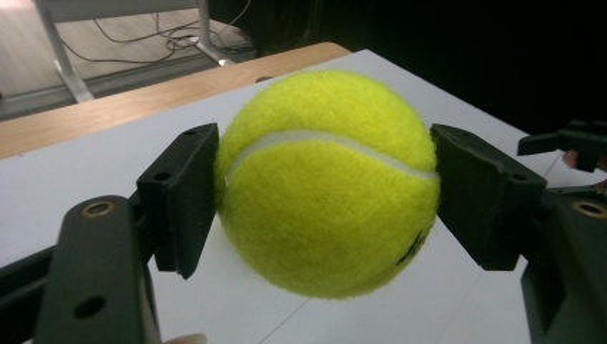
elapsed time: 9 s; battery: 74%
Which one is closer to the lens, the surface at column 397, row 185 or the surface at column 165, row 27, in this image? The surface at column 397, row 185
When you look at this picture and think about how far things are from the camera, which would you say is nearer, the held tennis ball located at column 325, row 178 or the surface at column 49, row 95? The held tennis ball located at column 325, row 178
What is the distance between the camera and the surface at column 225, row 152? 0.093 m
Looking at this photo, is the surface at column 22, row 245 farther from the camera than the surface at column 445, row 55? No
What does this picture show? A yellow-green tennis ball is held between two black gripper jaws above a white surface.
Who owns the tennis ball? I can't tell from the photo who owns it.
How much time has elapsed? 9 s
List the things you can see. Tennis ball, black gripper, white surface, wooden edge, cables
